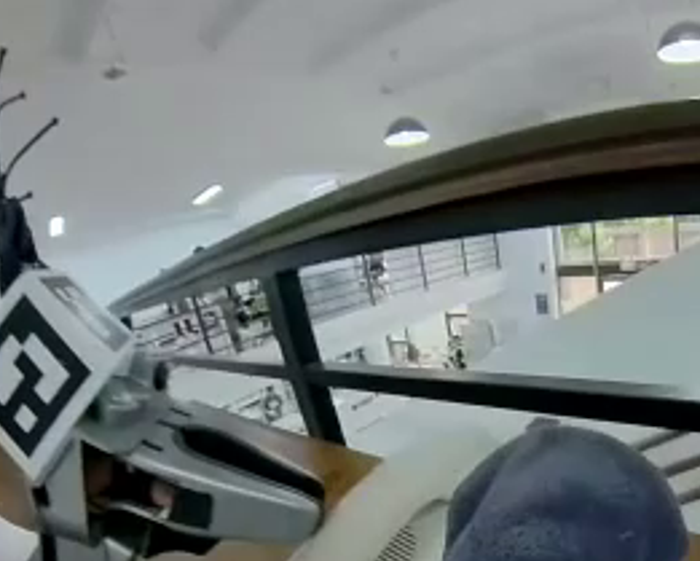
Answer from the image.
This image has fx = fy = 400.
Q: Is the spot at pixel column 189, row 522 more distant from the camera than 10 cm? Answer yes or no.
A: yes
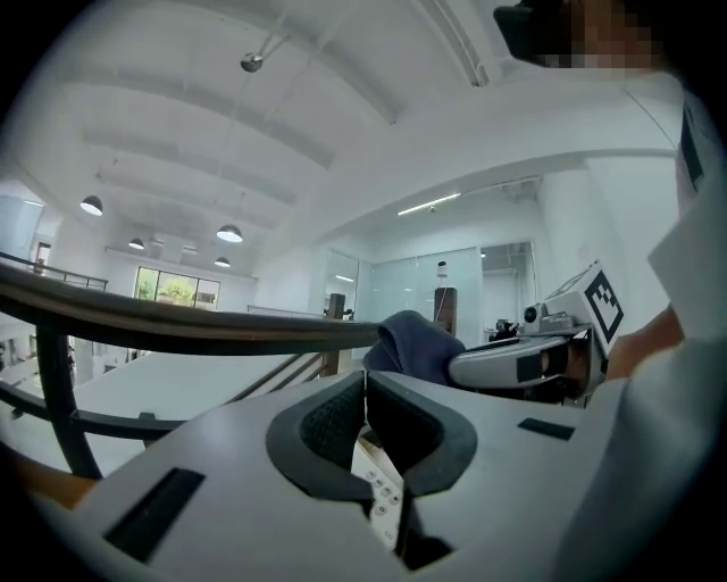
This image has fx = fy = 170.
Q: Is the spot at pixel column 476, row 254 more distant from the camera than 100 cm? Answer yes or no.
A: yes
